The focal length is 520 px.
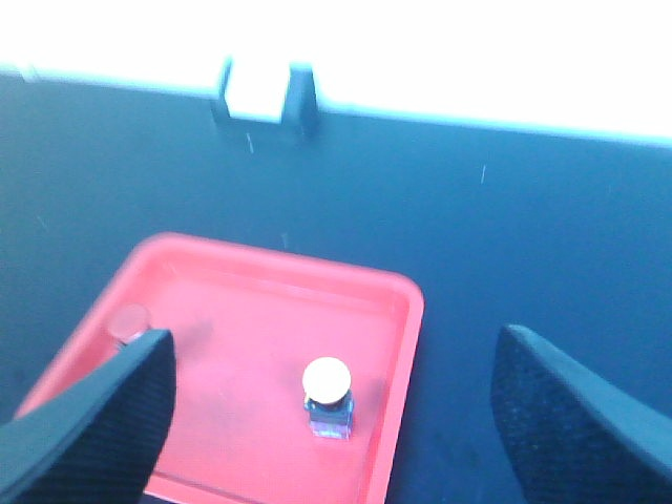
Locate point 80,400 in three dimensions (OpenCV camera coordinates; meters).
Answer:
(-0.041, 0.026, 0.084)

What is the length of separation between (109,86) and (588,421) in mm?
1046

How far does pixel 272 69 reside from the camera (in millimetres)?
832

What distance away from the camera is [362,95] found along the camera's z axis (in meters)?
0.837

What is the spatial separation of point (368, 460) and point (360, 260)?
0.242 metres

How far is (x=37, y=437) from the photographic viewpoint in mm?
73

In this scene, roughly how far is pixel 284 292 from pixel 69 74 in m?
0.711

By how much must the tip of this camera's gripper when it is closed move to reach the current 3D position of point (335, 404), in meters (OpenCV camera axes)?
(0.000, 0.107, 0.300)

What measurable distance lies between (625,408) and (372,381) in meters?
0.435

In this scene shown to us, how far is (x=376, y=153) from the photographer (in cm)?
77.7

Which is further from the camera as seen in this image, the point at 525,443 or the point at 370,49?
the point at 370,49

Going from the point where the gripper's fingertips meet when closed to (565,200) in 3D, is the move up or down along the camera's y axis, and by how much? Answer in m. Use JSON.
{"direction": "up", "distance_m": 0.077}

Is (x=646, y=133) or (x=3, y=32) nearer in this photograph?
(x=646, y=133)

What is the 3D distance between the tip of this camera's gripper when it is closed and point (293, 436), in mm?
382

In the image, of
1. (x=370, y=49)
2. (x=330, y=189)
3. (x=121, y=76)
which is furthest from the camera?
(x=121, y=76)

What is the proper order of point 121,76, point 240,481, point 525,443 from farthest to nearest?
1. point 121,76
2. point 240,481
3. point 525,443

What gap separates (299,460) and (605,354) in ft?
1.022

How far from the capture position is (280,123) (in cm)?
80.7

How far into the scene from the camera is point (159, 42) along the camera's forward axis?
2.903 feet

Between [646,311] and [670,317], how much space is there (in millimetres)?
23

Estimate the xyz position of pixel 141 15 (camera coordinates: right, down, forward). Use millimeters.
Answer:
(-319, -362, 857)

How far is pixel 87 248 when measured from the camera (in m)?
0.670

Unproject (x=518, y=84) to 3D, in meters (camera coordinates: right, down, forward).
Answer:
(0.261, -0.218, 0.750)

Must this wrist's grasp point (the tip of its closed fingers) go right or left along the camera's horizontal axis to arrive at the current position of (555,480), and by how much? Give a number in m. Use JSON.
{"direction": "right", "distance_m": 0.036}

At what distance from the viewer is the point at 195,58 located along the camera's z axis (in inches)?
34.85

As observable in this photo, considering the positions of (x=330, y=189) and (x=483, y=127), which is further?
(x=483, y=127)

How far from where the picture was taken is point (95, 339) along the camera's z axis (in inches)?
21.09
